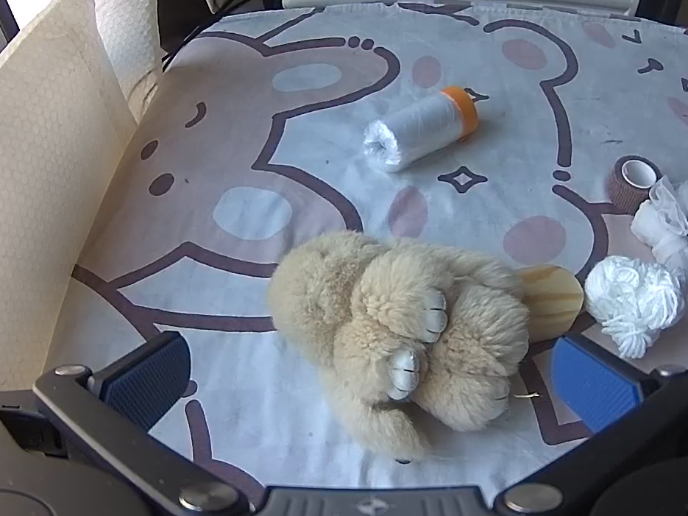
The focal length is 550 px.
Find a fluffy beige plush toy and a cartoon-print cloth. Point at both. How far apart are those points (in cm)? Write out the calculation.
Fluffy beige plush toy: at (399, 324), depth ≈ 27.2 cm
Cartoon-print cloth: at (243, 161), depth ≈ 44.9 cm
Gap across the image ≈ 15.5 cm
Depth gap = 44.9 - 27.2 = 17.7 cm
Distance = sqrt(gap across the image^2 + depth gap^2) = sqrt(15.5^2 + 17.7^2) = 23.5 cm
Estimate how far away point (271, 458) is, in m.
0.30
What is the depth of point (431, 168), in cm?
43.0
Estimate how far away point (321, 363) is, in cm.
29.7
